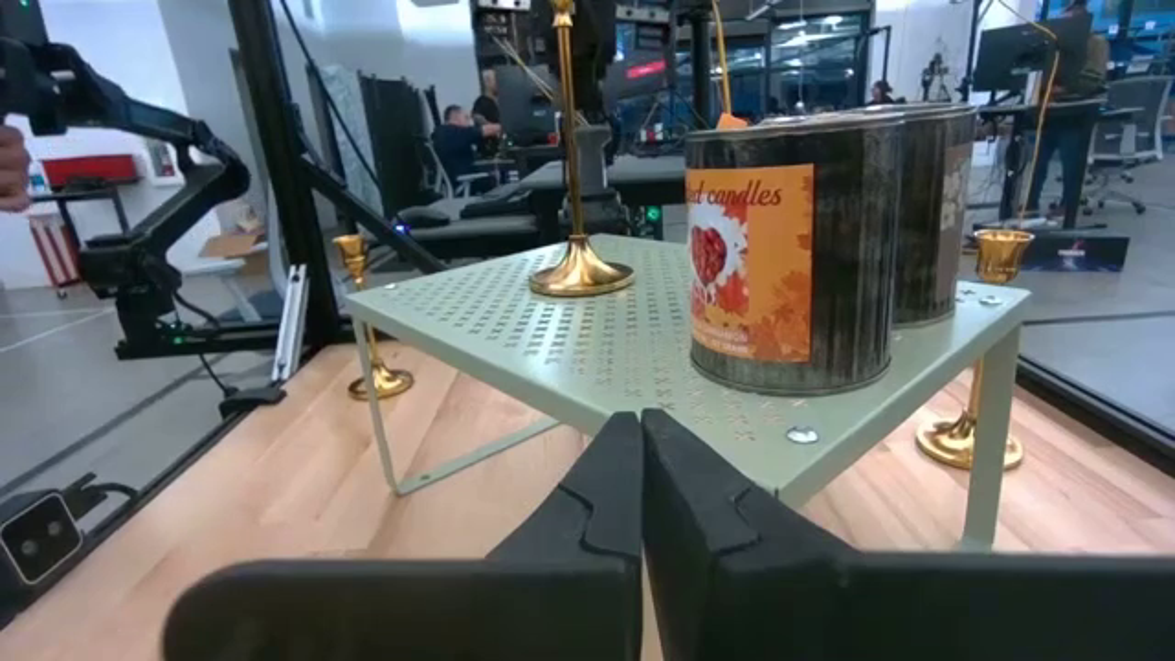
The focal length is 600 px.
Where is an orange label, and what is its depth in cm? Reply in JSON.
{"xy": [748, 202], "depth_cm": 19.1}
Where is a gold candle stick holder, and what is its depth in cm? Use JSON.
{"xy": [944, 437], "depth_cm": 43.8}
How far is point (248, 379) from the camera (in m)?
0.67
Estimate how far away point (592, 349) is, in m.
0.26
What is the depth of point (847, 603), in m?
0.04
